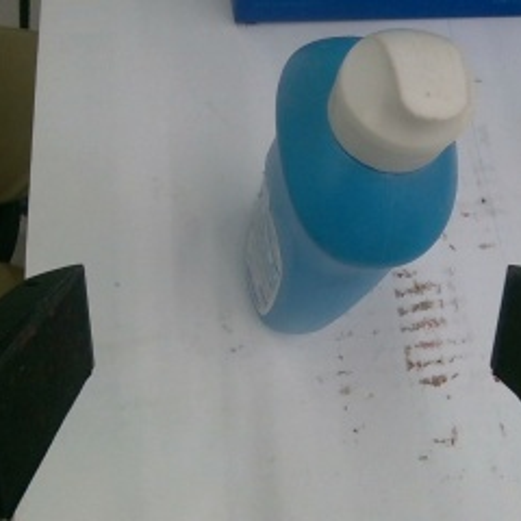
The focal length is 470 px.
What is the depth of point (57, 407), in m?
0.082
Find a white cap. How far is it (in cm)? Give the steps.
Position in the image: (398, 107)
Opposite edges: (399, 31), (399, 170)
Span in the image = 170 - 31 = 139 px
Physical span ≈ 3.1 cm
Distance from the camera = focal length × physical span / span in the image = 470 × 3.1 / 139 = 10.5 cm
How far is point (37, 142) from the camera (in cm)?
30.3
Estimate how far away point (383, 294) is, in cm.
29.0
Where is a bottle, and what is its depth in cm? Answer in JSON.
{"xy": [374, 92], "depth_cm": 10.3}
